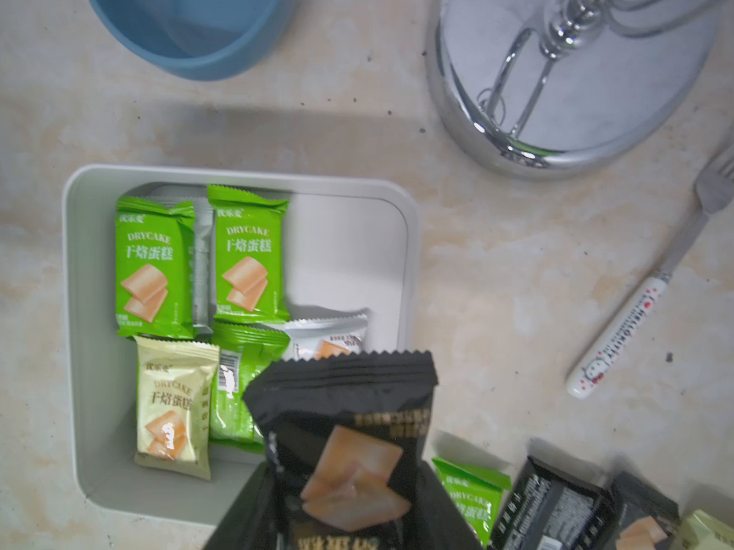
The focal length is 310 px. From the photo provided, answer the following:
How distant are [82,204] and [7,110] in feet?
0.436

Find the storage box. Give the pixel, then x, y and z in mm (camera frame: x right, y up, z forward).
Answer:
(72, 295), at (-160, -10, 155)

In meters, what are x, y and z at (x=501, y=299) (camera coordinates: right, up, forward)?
(0.087, -0.016, 0.210)

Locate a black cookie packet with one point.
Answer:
(341, 428)

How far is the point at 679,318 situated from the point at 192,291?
31.0cm

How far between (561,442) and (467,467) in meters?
0.066

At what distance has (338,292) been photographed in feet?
0.686

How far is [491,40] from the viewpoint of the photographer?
0.179m

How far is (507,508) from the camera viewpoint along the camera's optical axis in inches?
8.53

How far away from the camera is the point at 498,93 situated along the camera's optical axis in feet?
0.593

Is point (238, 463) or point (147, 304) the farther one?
point (238, 463)

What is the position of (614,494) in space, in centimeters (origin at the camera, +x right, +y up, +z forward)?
(16.0, -13.4, 20.9)

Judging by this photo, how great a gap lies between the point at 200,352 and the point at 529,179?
228 mm

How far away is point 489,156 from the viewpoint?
19.2 cm

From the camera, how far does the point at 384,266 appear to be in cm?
20.8

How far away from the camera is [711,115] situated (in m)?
0.198

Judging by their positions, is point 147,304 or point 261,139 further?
point 261,139

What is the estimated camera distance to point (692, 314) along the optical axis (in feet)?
0.690

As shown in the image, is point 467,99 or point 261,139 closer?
point 467,99
